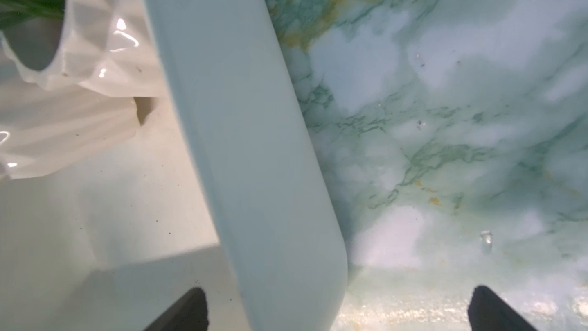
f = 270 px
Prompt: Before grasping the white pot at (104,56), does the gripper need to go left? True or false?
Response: True

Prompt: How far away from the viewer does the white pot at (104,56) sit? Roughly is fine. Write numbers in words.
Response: Eleven centimetres

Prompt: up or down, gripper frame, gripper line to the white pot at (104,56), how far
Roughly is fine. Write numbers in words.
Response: Up seven centimetres

